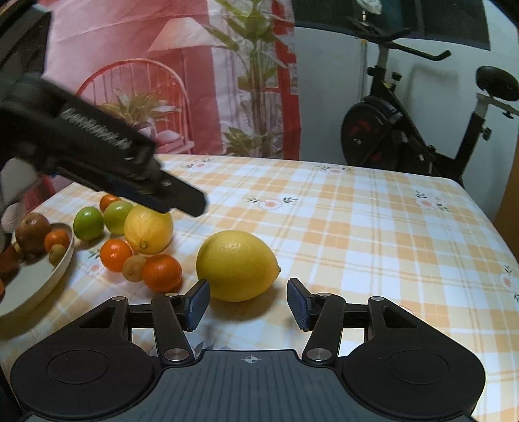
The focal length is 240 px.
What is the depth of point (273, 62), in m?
0.810
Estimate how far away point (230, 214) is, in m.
0.310
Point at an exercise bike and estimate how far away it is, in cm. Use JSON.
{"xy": [379, 134], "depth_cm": 104.4}
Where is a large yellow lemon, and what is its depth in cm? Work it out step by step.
Position in the image: (236, 263)
Opposite edges: (212, 234), (258, 295)
Span in the image = sqrt((258 - 212)**2 + (295 - 234)**2) = 76 px
True span ~ 5.8 cm
Distance = focal length * true span / span in the image = 240 * 5.8 / 76 = 18.3 cm
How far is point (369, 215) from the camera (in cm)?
28.0
